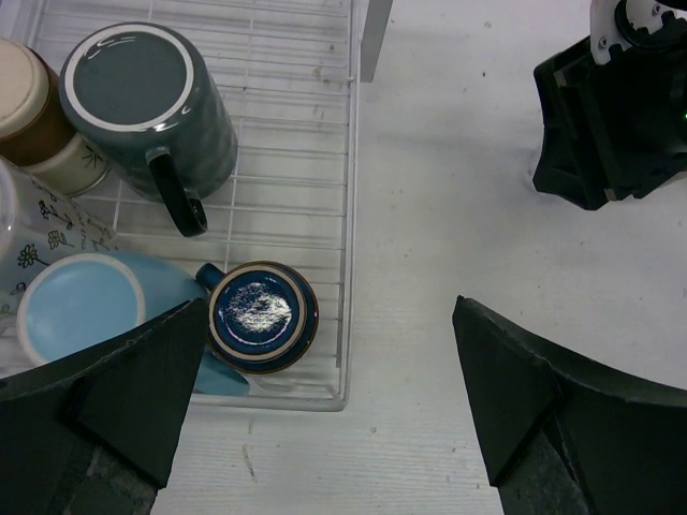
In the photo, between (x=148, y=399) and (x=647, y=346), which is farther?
(x=647, y=346)

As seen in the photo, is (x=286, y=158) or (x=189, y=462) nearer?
(x=189, y=462)

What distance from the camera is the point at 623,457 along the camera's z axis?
0.209 ft

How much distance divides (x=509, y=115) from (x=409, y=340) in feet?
0.785

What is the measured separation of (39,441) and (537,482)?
0.317ft

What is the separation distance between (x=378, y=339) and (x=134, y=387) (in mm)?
258

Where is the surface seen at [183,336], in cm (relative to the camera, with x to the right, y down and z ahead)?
(-5.1, 2.3, 12.8)

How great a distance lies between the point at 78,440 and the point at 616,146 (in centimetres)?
27.7

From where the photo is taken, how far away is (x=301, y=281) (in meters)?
0.237

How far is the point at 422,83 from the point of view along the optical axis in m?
0.405

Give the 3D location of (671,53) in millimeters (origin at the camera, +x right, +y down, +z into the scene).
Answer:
(161, -104, 207)

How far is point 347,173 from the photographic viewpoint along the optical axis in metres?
0.377

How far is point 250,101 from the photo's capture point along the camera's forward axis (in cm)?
38.5

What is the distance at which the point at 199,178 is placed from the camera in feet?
0.919

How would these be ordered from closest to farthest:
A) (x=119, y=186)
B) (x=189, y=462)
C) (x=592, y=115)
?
1. (x=592, y=115)
2. (x=189, y=462)
3. (x=119, y=186)

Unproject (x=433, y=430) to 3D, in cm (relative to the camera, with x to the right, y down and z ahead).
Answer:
(6.6, 13.5, 33.0)

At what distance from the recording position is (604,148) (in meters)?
0.240

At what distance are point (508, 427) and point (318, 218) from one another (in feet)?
0.927

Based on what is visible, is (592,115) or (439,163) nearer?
(592,115)

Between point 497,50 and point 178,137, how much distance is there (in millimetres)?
338

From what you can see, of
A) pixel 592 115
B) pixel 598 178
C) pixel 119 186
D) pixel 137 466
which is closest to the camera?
pixel 137 466

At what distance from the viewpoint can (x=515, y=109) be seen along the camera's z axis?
405 millimetres

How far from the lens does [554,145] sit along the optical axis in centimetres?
28.5
